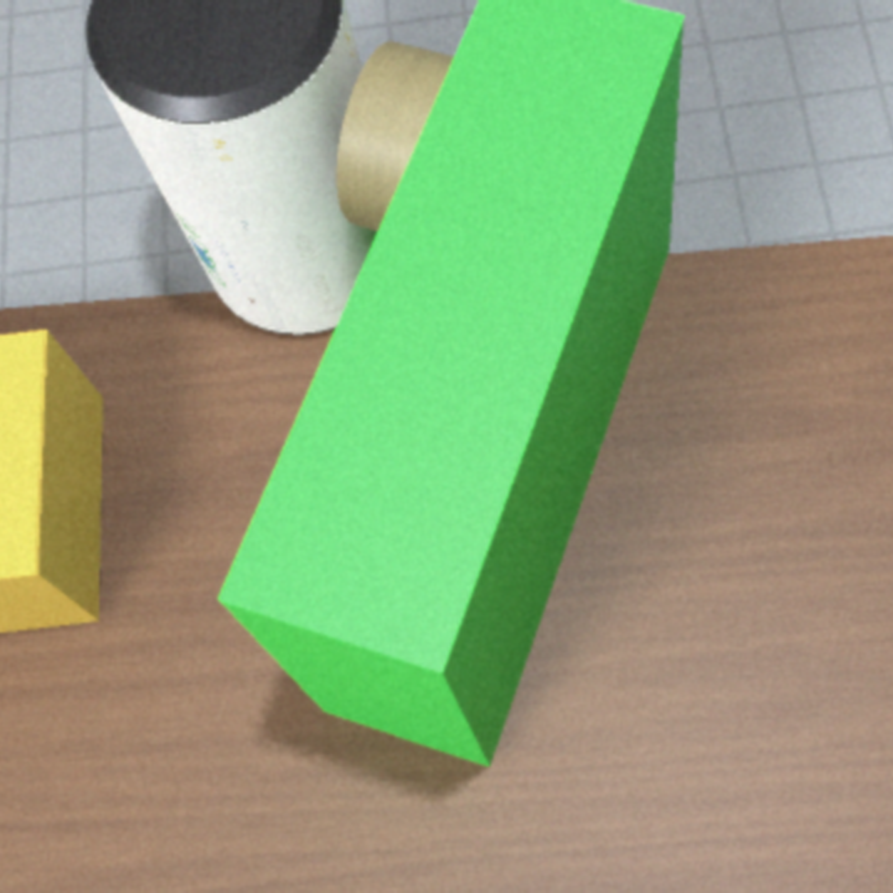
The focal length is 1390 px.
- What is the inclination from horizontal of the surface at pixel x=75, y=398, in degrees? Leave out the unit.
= 90
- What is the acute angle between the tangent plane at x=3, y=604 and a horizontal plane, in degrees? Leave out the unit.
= 90
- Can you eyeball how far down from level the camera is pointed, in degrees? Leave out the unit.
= 66
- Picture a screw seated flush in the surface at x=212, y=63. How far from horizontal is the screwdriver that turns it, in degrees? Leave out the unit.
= 90
